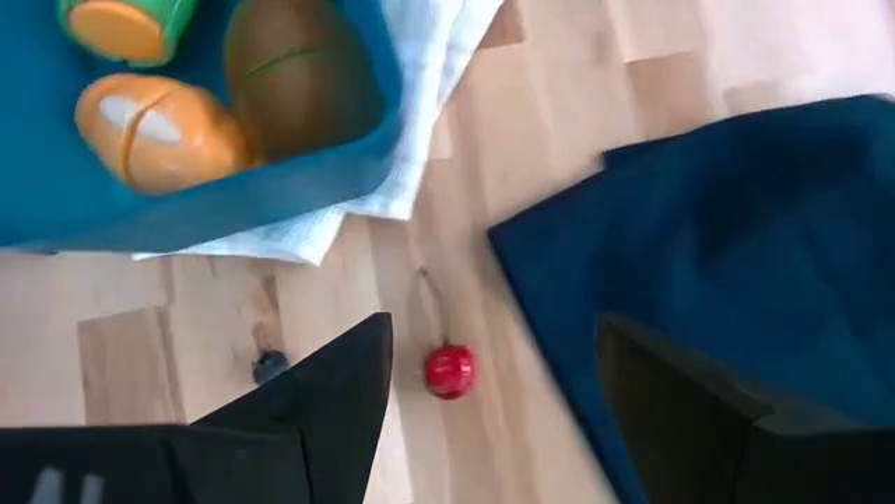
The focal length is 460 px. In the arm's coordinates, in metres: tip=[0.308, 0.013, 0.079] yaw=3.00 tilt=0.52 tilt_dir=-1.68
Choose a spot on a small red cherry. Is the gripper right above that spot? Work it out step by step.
Small red cherry: pixel (450, 370)
Where the gripper would land: (484, 329)
Gap right in the picture ~ -0.014 m
Gap up in the picture ~ -0.016 m
Picture right, in the arm's axes = (cos(yaw), sin(yaw)) = (cos(3.00), sin(3.00)) = (-0.990, 0.141)
Picture up, in the arm's axes = (-sin(yaw), cos(yaw)) = (-0.141, -0.990)
Move = gap right * picture right + gap up * picture up = -0.014 * (-0.990, 0.141) + (-0.016) * (-0.141, -0.990) = (0.016, 0.014) m
Goal = tip + move = (0.308, 0.013) + (0.016, 0.014) = (0.324, 0.027) m
Length of the move = sqrt(0.016**2 + 0.014**2) = 0.021 m
Lined up (within 0.02 m)? 0.021 >= 0.02, so no
